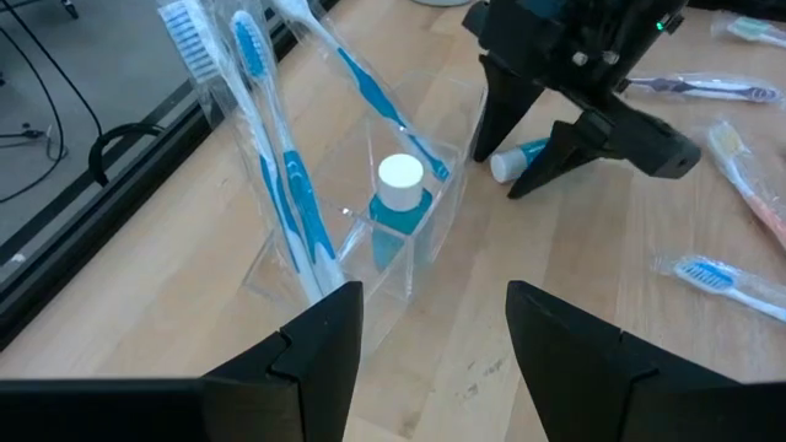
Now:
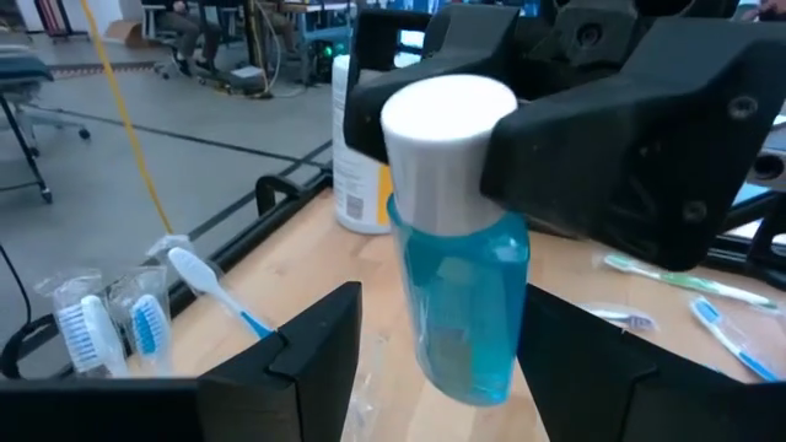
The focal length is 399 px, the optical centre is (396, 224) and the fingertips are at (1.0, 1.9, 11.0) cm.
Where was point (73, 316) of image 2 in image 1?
[177, 15]
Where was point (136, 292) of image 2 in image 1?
[234, 6]
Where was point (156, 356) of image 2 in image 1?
[266, 78]
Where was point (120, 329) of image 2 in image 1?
[226, 47]
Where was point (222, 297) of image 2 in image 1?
[317, 29]
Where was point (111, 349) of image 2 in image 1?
[225, 60]
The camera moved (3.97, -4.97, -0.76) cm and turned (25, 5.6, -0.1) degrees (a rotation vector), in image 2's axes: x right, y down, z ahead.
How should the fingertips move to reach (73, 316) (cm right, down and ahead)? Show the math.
Same point in image 1: (177, 15)
Lens distortion: small
With the camera's turn undone = (177, 15) rotated by (-25, -5.6, 0.1) degrees = (153, 200)
Disparity in y = 200 - 316 = -116 px
Pixels from centre = 200 - 224 = -24 px
Depth = (focal length * move down - pixels from centre * move ahead) / disparity = (399 * (-4.97) - (-24) * (-0.76)) / (-116) = (-1983.03 - 18.24) / (-116) = -2001.27 / (-116) = 17.3 cm
Right of the camera ≈ -14.2 cm
Down from the camera ≈ 4.0 cm
Offset = (right, down, depth) - fingertips = (-14.2, 4.0, 17.3) - (1.0, 1.9, 11.0) = (-15.2, 2.1, 6.3) cm
Between the fingers? no
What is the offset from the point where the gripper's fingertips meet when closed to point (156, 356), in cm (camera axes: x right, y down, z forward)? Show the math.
Same point in image 1: (266, 78)
Lens distortion: small
With the camera's turn undone = (266, 78) rotated by (-25, -5.6, 0.1) degrees = (230, 256)
Disparity in y = 256 - 356 = -100 px
Pixels from centre = 256 - 224 = 32 px
Depth = (focal length * move down - pixels from centre * move ahead) / disparity = (399 * (-4.97) - 32 * (-0.76)) / (-100) = (-1983.03 - (-24.32)) / (-100) = -1958.71 / (-100) = 19.6 cm
Right of the camera ≈ -11.9 cm
Down from the camera ≈ 6.6 cm
Offset = (right, down, depth) - fingertips = (-11.9, 6.6, 19.6) - (1.0, 1.9, 11.0) = (-12.9, 4.7, 8.6) cm
Between the fingers? no
